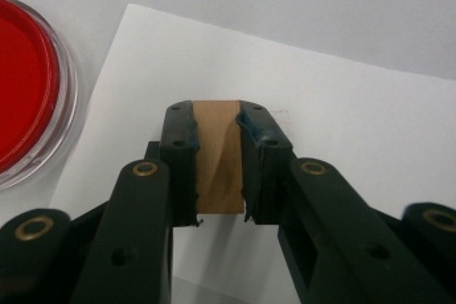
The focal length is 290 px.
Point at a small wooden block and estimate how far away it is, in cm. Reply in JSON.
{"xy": [218, 157], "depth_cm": 9.7}
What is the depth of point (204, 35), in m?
0.12
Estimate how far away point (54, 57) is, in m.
0.11
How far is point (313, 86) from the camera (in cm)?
11.4
